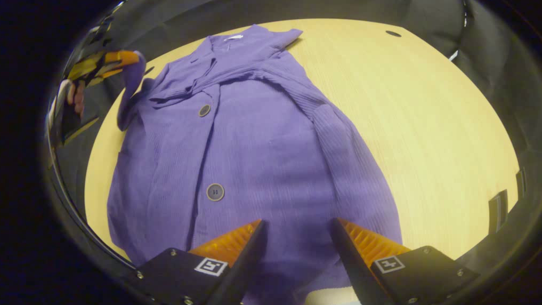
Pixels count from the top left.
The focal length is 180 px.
<question>When you look at this photo, can you tell me which of the two, the purple button-up garment at x=245, y=139 or point x=332, y=232, is positioned farther away from the camera that took it?
(A) point x=332, y=232 (B) the purple button-up garment at x=245, y=139</question>
<answer>B</answer>
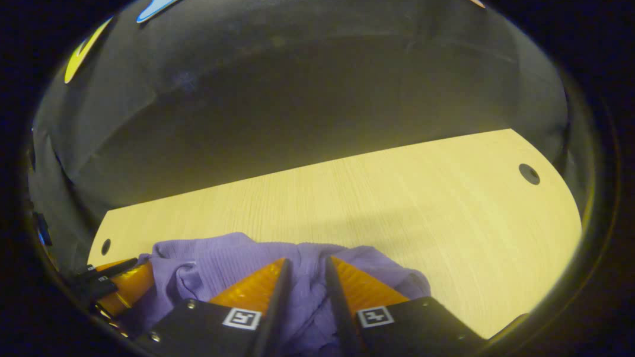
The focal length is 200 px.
<question>When you look at this photo, can you tell me which of the two, point x=404, y=111 or the dark cloth wall at x=308, y=94, is positioned farther away from the camera that took it?
(A) the dark cloth wall at x=308, y=94 (B) point x=404, y=111</question>
<answer>B</answer>
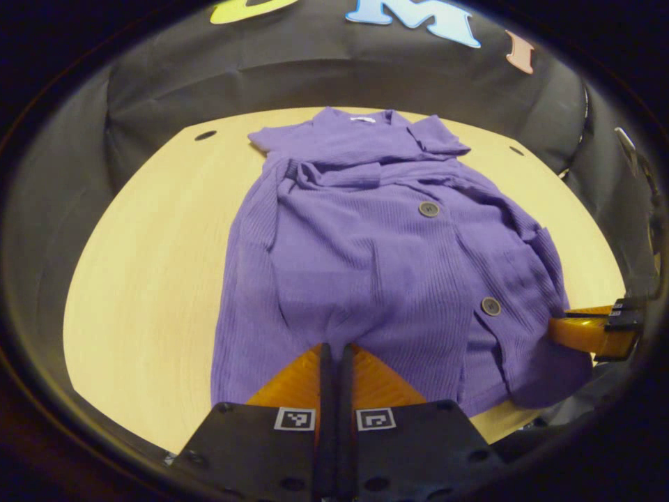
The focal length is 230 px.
<question>When you look at this photo, can you tell me which of the two, point x=212, y=288 or point x=205, y=401, is positioned farther away from the camera that took it?
(A) point x=212, y=288 (B) point x=205, y=401</question>
<answer>A</answer>
